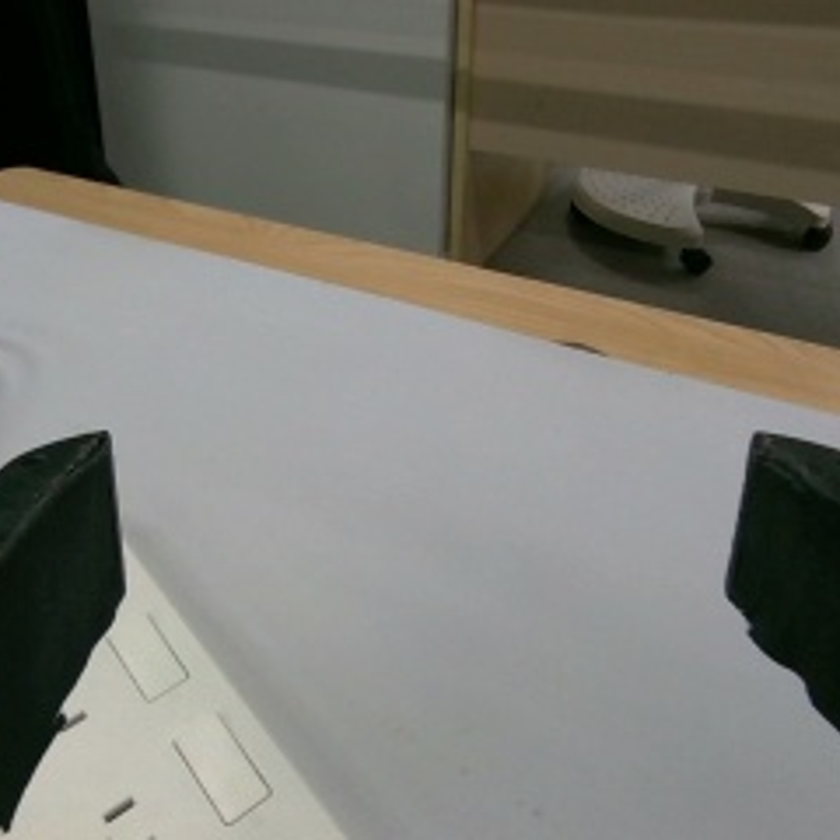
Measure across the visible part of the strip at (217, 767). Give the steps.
True size ~ 1.4 cm
Edges: (196, 782), (243, 751)
Size in the image = sqrt((243 - 196)**2 + (782 - 751)**2) = 56 px
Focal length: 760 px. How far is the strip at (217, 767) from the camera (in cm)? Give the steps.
Distance = focal length * true size / size in the image = 760 * 1.4 / 56 = 19.0 cm
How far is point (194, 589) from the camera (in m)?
0.278
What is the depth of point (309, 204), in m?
1.640
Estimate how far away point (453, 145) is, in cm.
143.3
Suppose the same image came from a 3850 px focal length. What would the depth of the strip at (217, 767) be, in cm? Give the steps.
Distance = focal length * true size / size in the image = 3850 * 1.4 / 56 = 96.2 cm
